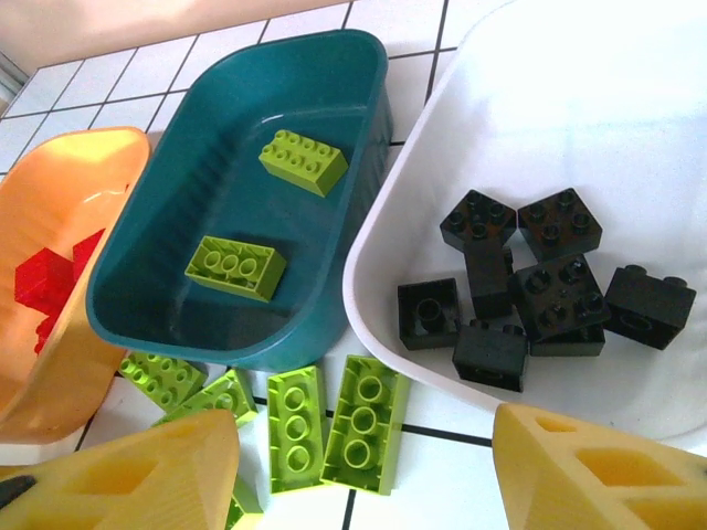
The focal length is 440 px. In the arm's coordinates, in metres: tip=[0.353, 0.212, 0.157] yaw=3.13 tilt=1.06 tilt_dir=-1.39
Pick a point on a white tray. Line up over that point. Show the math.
White tray: pixel (375, 265)
Where the gripper would land: (459, 494)
Error right in the image ≈ -0.022 m
Error up in the image ≈ 0.102 m
Image right, in the arm's axes = (cos(yaw), sin(yaw)) = (cos(3.13), sin(3.13)) = (-1.000, 0.012)
Image up, in the arm's axes = (-sin(yaw), cos(yaw)) = (-0.012, -1.000)
Move = error right * image right + error up * image up = -0.022 * (-1.000, 0.012) + 0.102 * (-0.012, -1.000) = (0.021, -0.102) m
Goal = tip + move = (0.353, 0.212) + (0.021, -0.102) = (0.374, 0.110) m
Length of the move = sqrt(0.021^2 + (-0.102)^2) = 0.104 m
Lined up before moving (within 0.02 m)? 0.104 >= 0.02, so no
